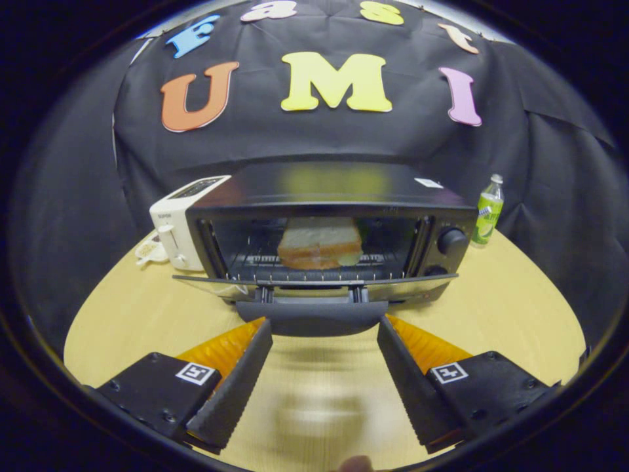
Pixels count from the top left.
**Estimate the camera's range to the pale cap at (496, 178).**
31.8 centimetres

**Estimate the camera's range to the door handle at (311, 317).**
14.6 centimetres

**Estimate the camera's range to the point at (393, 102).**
51.2 centimetres

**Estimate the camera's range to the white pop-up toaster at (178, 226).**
32.1 centimetres

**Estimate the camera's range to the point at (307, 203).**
19.7 centimetres

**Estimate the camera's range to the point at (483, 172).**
59.6 centimetres

